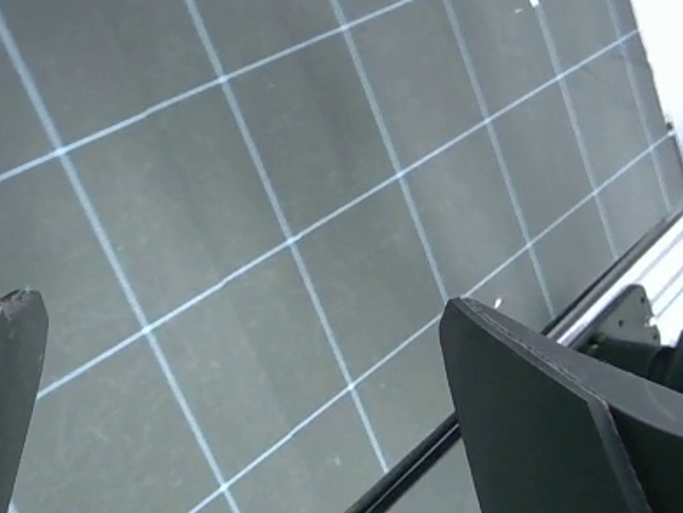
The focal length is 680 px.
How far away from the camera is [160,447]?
381 millimetres

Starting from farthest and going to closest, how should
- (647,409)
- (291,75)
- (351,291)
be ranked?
1. (351,291)
2. (291,75)
3. (647,409)

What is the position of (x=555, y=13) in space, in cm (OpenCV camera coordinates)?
(18.3, -21.0, 60.2)

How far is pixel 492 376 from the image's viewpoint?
125 millimetres

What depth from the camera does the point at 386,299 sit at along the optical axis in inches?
19.07

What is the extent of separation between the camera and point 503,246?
22.04 inches

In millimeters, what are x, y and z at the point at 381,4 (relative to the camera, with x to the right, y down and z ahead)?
(28, -177, 479)

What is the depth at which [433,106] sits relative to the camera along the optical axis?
0.511 m

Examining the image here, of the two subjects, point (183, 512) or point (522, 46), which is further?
point (522, 46)

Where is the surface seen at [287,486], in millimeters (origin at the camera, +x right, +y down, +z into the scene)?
(-35, 144, 435)

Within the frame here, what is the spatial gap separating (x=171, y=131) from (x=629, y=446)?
0.339 metres

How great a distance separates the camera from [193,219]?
0.391m

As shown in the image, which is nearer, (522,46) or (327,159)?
(327,159)

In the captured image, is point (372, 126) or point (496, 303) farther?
point (496, 303)

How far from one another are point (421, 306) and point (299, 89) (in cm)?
17.9

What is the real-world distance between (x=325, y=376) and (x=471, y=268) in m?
0.154

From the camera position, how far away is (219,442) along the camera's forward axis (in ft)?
1.326

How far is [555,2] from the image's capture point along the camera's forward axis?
0.602 m

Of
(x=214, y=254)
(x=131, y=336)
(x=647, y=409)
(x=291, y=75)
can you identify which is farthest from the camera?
(x=291, y=75)

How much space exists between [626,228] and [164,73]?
47.1 centimetres

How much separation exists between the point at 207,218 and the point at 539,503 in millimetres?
315

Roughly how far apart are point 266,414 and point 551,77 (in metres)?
0.379

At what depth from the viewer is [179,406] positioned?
0.388 meters
